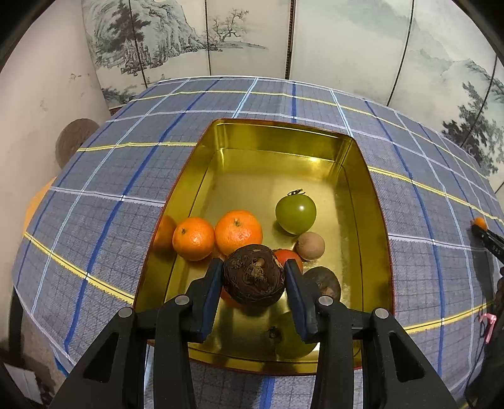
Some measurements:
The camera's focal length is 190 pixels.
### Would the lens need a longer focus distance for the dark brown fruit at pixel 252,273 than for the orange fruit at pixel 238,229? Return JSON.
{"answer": "no"}

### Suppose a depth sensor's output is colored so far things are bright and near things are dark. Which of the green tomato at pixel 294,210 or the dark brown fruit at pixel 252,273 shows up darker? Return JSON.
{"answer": "the dark brown fruit"}

